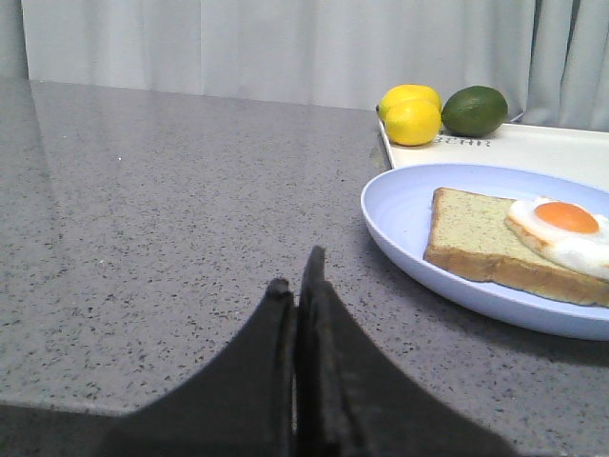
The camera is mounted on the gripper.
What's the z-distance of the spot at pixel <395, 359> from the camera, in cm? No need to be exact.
23 cm.
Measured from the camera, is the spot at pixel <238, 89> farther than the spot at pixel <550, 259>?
Yes.
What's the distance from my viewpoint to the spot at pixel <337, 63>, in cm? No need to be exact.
75 cm.
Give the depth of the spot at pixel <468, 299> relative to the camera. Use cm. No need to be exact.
24 cm.
